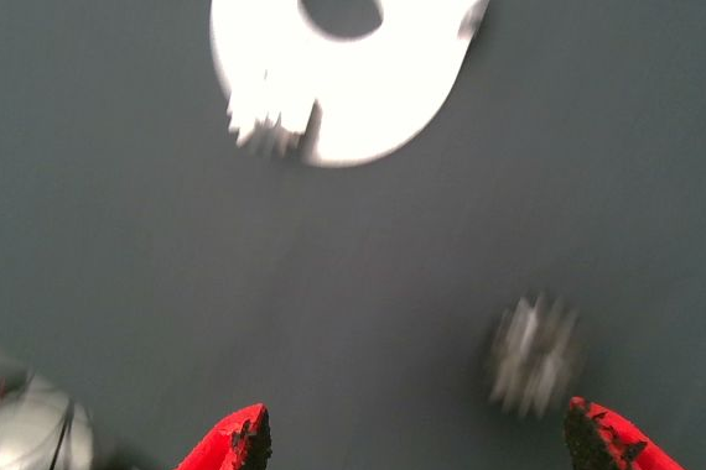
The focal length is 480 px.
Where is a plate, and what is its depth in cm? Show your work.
Position in the image: (383, 87)
Edge pixels: (219, 83), (453, 83)
Apparent size = 453 - 219 = 234 px
True size ≈ 11.9 cm
Distance from the camera = focal length · true size / apparent size = 480 · 11.9 / 234 = 24.4 cm
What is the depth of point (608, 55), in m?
0.237
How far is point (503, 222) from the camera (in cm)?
25.2
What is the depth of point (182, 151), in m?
0.242
